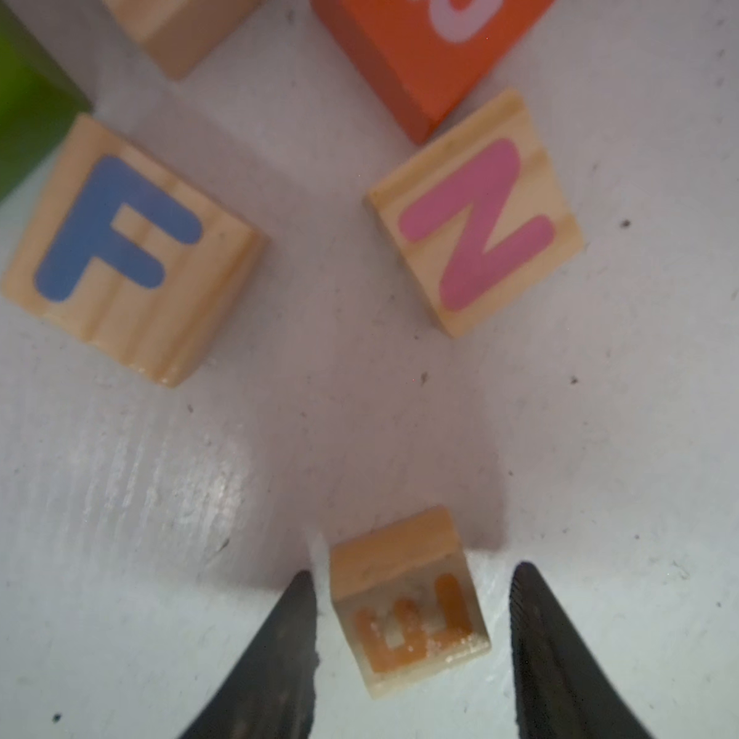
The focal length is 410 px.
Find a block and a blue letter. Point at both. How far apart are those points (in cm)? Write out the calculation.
Block: pixel (133, 260), depth ~ 6.7 cm
Blue letter: pixel (117, 186), depth ~ 6.4 cm
Offset across the image ~ 1.0 cm
Depth offset = 6.7 - 6.4 = 0.3 cm
Total distance = sqrt(offset across the image**2 + depth offset**2) = sqrt(1.0**2 + 0.3**2) = 1.0 cm
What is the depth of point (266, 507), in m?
0.096
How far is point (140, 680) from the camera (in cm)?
10.1
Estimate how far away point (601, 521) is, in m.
0.110
